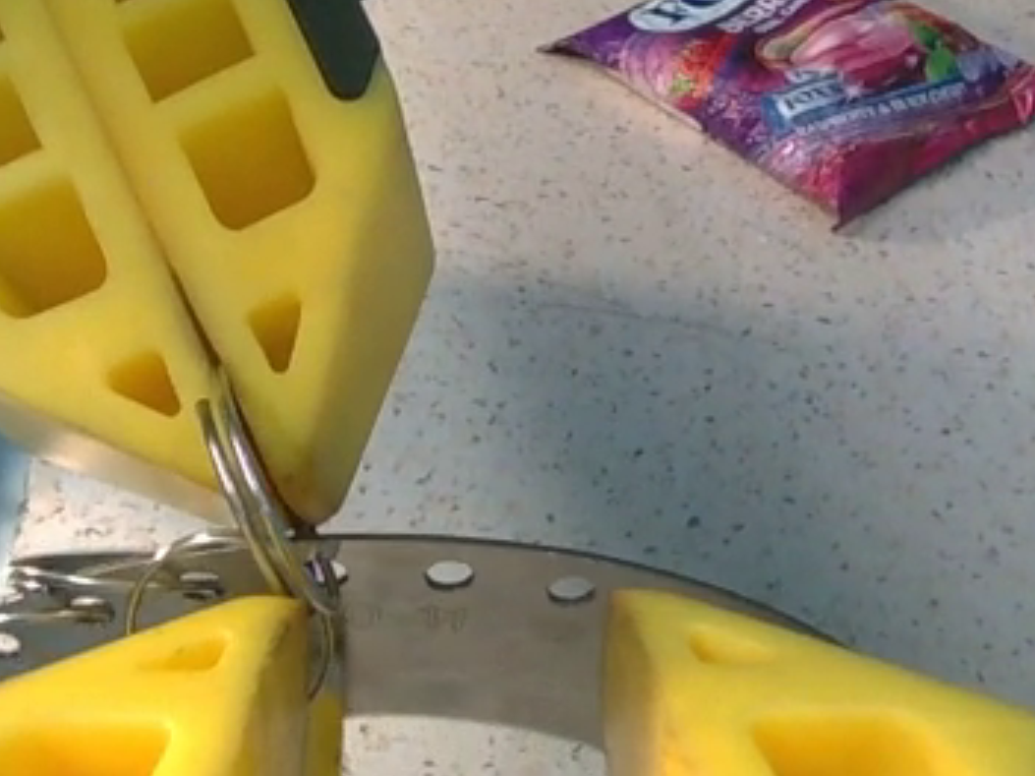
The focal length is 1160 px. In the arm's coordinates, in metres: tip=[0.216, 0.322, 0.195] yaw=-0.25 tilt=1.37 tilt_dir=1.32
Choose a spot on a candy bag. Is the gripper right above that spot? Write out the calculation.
Candy bag: at (827, 78)
Where the gripper would land: (452, 706)
Offset right in the picture ≈ 0.144 m
Offset up in the picture ≈ 0.331 m
Picture right, in the arm's axes = (cos(yaw), sin(yaw)) = (cos(-0.25), sin(-0.25)) = (0.969, -0.247)
Picture up, in the arm's axes = (-sin(yaw), cos(yaw)) = (0.247, 0.969)
Move = offset right × picture right + offset up × picture up = 0.144 × (0.969, -0.247) + 0.331 × (0.247, 0.969) = (0.221, 0.285) m
Target = tip + move = (0.216, 0.322) + (0.221, 0.285) = (0.437, 0.607) m
Length of the move = √(0.221² + 0.285²) = 0.361 m
Lined up (within 0.02 m)? 0.361 ≥ 0.02, so no
